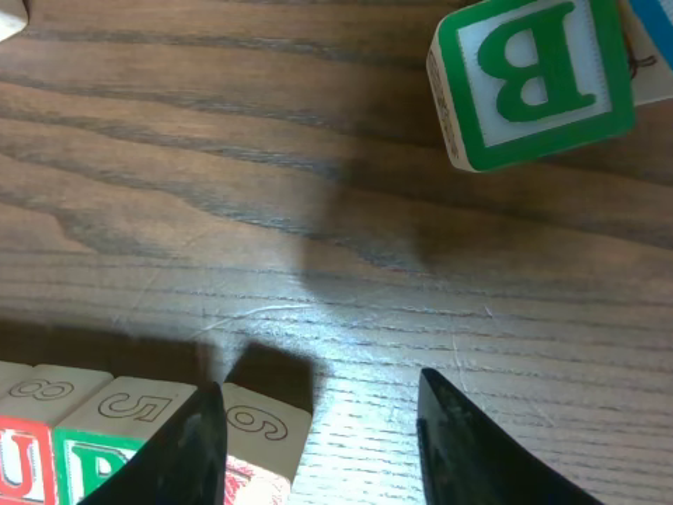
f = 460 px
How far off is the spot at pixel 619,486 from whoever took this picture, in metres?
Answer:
Approximately 0.131 metres
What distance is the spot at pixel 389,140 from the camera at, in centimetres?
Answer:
Approximately 12.0 centimetres
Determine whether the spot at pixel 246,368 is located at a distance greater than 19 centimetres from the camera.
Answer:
No
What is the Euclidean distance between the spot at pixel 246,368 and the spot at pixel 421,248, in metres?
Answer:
Approximately 0.064 metres
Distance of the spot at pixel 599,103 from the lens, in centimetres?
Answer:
Approximately 8.5 centimetres
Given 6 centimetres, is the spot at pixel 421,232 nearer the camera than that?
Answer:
No
